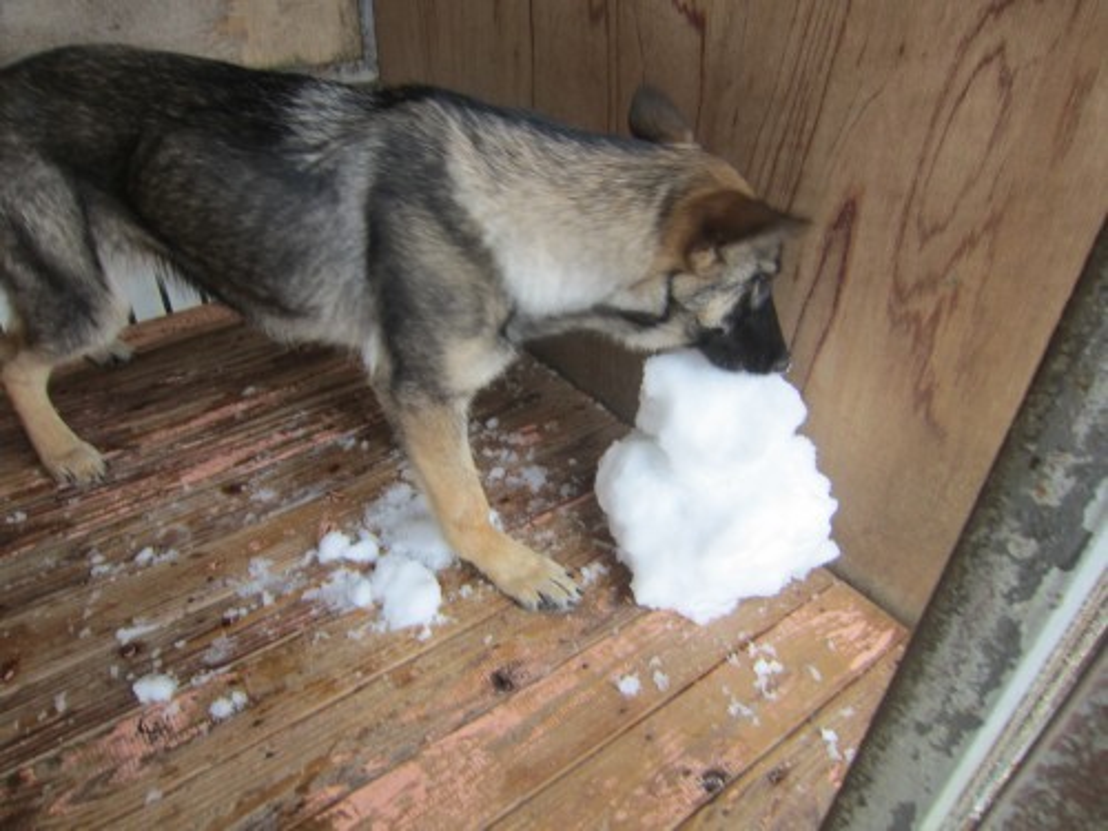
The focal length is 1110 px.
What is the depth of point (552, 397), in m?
1.393
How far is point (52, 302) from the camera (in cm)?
115.9
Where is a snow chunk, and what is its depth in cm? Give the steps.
Position in the image: (714, 488)
Edge pixels: (701, 355), (727, 612)
Size in the image = sqrt((727 - 701)^2 + (612 - 355)^2) = 258 px
Physical size ≈ 25.0 cm
Distance = focal length * physical size / size in the image = 1110 * 25.0 / 258 = 107.6 cm
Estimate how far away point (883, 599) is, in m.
1.111
